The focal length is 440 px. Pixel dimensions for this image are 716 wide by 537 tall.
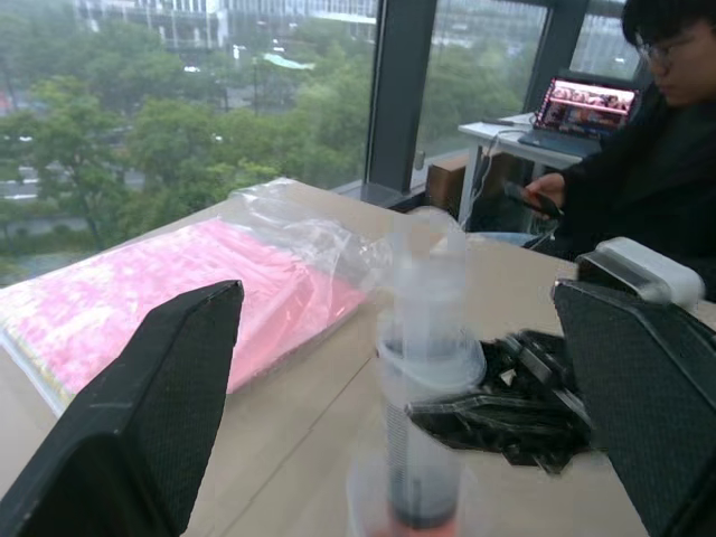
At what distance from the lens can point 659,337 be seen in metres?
0.070

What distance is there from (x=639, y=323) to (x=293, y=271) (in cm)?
43.7

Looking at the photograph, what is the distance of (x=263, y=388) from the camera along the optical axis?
0.374 m

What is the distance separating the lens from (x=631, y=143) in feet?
3.001

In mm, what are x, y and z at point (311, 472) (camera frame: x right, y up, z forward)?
(-33, -143, 312)

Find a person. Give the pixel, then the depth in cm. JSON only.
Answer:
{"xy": [659, 122], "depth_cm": 88.9}

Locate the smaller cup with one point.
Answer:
(364, 487)

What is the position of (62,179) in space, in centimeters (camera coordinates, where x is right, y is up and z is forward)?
(-64.5, 20.1, 94.7)

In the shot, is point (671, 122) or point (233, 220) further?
point (671, 122)

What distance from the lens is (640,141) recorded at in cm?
90.4

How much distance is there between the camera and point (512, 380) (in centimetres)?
21.7

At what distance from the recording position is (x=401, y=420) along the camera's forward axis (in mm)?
179

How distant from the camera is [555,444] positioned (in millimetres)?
170

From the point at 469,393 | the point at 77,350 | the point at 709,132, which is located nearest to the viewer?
the point at 469,393

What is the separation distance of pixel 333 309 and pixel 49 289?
279mm

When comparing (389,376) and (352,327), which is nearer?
(389,376)

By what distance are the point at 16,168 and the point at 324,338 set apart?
0.826m

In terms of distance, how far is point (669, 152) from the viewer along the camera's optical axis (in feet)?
2.821

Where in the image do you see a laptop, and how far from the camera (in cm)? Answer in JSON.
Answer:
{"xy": [589, 106], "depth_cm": 135.8}

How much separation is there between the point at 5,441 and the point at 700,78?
1.127 m
